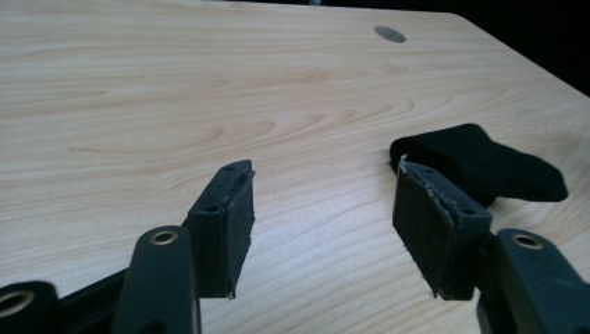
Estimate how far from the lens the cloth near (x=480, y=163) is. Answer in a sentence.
From the look of it, the cloth near (x=480, y=163) is 8 inches from the camera.
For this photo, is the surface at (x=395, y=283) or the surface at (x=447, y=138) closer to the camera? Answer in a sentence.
In this photo, of the surface at (x=395, y=283) and the surface at (x=447, y=138), the one closer to the camera is the surface at (x=395, y=283).
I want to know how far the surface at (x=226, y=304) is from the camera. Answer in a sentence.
The camera is separated from the surface at (x=226, y=304) by 6 inches.
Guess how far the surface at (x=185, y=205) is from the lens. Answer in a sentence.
In this image, the depth of the surface at (x=185, y=205) is roughly 7 inches.
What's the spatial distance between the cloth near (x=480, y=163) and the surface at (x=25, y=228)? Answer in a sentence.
The segment joining the cloth near (x=480, y=163) and the surface at (x=25, y=228) has a length of 11 inches.
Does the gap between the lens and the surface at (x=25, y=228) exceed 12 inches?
No.
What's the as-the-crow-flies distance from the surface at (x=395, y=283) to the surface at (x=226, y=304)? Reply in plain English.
Straight-line distance, the surface at (x=395, y=283) to the surface at (x=226, y=304): 4 inches.
